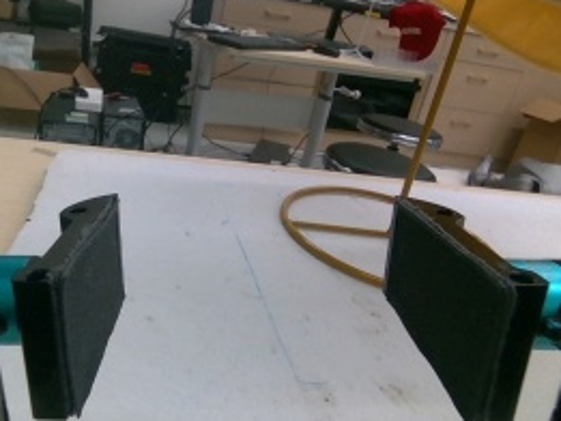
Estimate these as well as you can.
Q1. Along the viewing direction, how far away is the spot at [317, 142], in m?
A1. 2.20

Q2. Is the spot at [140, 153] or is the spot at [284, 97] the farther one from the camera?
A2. spot at [284, 97]

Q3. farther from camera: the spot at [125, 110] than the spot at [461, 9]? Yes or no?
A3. yes

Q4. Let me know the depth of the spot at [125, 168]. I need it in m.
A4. 0.37

